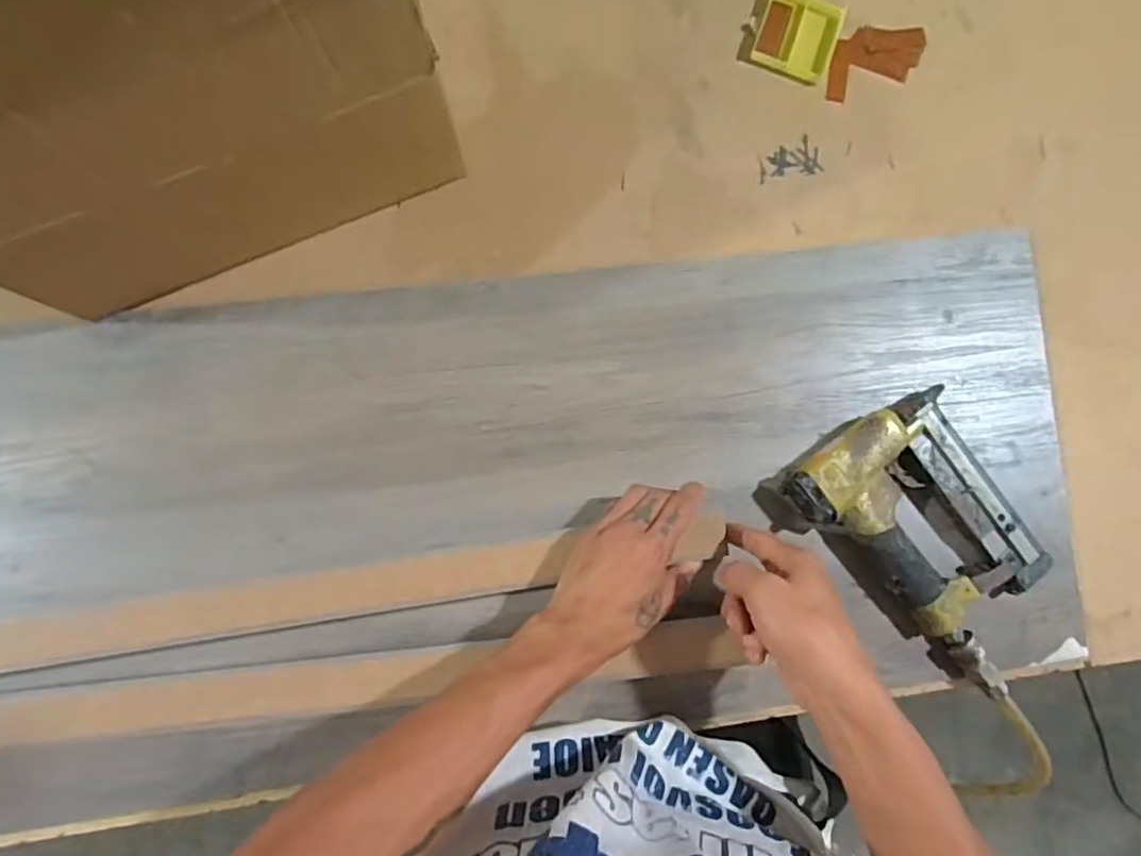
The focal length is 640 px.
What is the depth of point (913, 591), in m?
0.497
